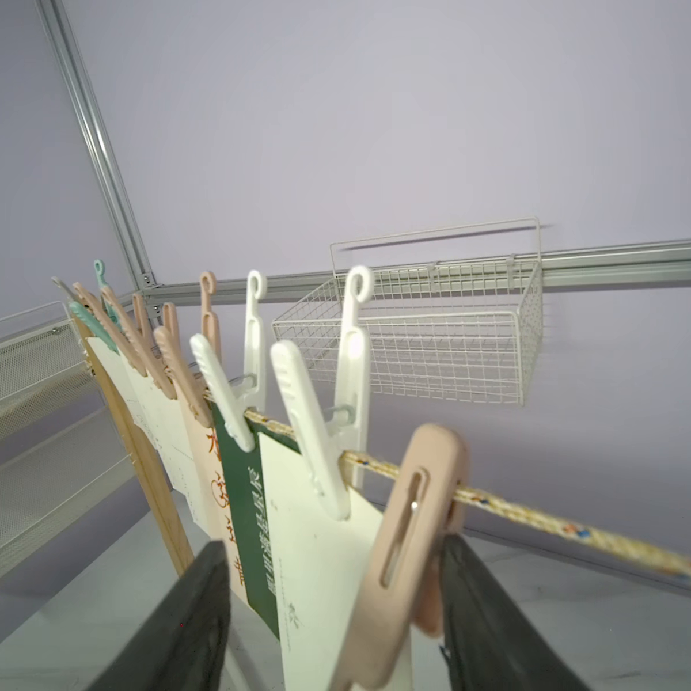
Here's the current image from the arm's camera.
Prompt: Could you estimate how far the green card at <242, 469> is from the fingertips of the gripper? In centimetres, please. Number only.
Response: 11.1

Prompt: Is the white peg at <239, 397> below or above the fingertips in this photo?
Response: above

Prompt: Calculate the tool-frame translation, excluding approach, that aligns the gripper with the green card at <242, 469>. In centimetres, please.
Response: left: 4.6, down: 5.5

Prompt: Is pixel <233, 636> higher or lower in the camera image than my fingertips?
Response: lower

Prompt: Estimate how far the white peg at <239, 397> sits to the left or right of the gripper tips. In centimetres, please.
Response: left: 4.3

